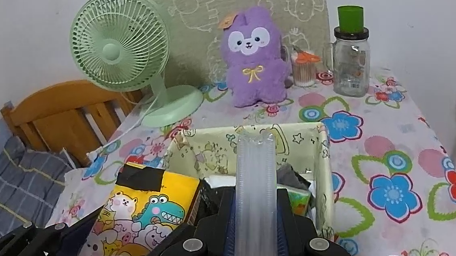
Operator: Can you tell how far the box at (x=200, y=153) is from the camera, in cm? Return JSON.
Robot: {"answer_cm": 34.3}
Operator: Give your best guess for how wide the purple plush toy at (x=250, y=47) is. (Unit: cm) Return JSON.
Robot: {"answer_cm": 11.9}
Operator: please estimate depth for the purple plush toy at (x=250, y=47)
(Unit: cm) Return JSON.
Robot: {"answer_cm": 49.7}
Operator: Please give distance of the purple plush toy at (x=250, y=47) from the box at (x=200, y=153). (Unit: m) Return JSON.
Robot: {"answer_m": 0.267}
